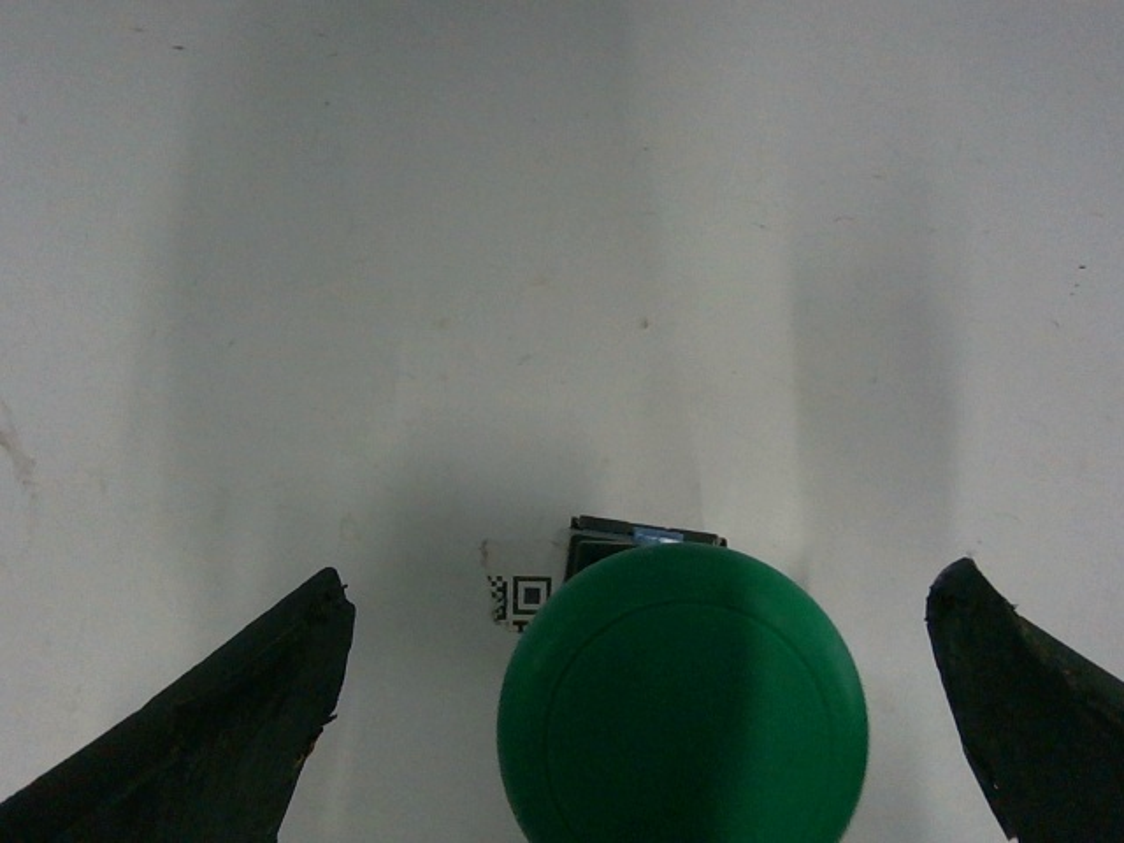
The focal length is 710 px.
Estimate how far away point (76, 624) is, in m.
0.139
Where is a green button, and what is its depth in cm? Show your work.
Pixel: (680, 701)
Edges: (503, 693), (861, 693)
Size in pixels = 861 - 503 = 358 px
Real size ≈ 4.1 cm
Depth = focal length · real size / size in pixels = 710 · 4.1 / 358 = 8.1 cm
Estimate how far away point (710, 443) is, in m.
0.142
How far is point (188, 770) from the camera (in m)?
0.070
